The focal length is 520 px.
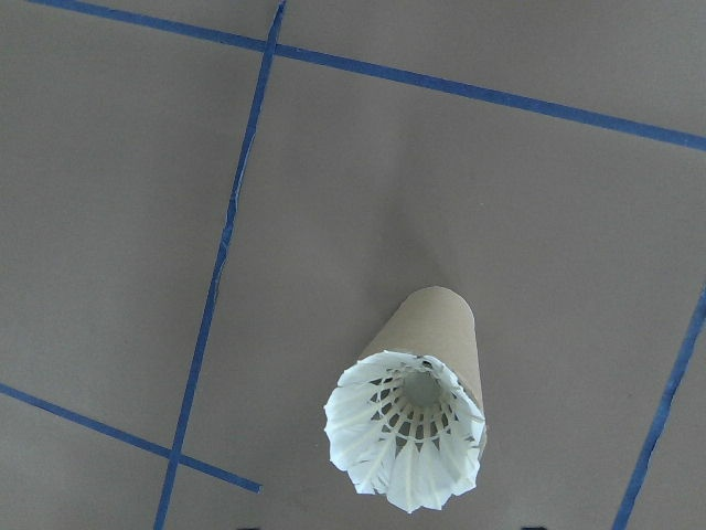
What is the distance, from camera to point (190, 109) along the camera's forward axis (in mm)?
485

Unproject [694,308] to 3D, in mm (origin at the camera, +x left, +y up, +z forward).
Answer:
(-266, -26, 402)

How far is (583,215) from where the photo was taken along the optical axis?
0.41m

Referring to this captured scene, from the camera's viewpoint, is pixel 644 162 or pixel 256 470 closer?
pixel 644 162

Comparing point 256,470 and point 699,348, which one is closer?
point 699,348

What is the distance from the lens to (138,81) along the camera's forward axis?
0.50m

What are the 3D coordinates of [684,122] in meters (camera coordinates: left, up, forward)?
(-0.251, 0.115, 0.390)

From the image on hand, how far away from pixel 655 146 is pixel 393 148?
0.665ft

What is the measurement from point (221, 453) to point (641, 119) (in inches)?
18.42

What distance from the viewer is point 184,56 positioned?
0.48 meters

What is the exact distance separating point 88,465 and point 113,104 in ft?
1.21

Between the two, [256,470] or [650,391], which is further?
[256,470]

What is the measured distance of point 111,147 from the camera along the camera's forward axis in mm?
511

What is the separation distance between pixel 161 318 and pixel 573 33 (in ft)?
1.44

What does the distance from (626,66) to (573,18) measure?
0.06 m

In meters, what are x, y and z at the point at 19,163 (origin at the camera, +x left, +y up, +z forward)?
(0.350, 0.117, 0.545)

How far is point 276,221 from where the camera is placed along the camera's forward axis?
0.47 meters

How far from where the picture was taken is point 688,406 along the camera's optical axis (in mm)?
407

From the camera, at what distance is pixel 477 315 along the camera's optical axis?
0.44 m

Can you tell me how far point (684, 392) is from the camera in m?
0.41

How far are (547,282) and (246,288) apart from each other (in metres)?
0.27
